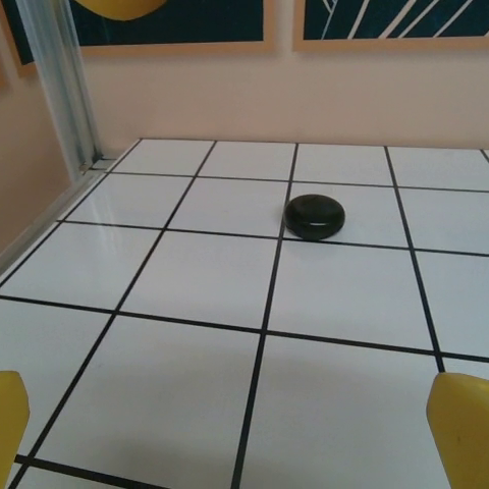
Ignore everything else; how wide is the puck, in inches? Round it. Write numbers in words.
Two inches
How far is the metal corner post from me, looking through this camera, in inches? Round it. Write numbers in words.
Nineteen inches
